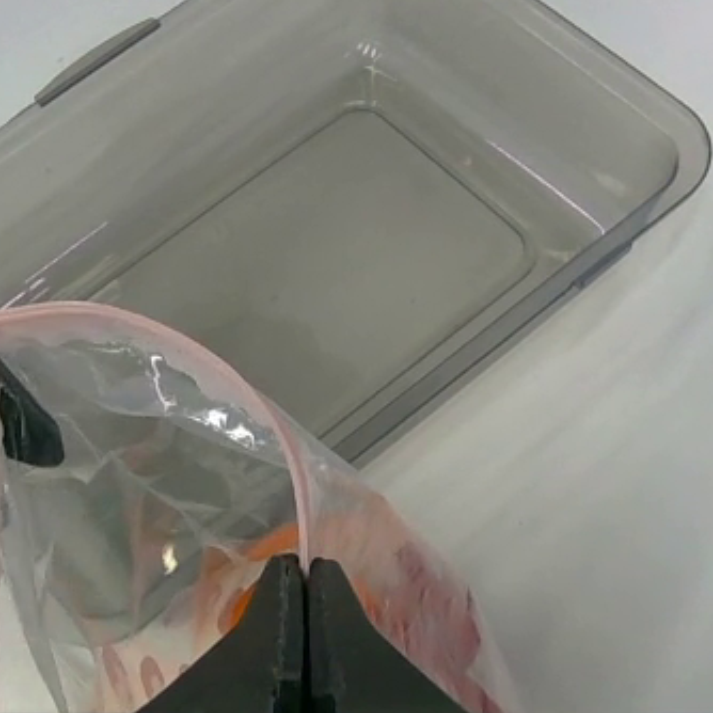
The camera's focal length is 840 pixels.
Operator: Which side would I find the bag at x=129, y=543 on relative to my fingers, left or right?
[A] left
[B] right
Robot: A
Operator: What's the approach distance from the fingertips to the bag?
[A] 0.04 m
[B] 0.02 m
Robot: A
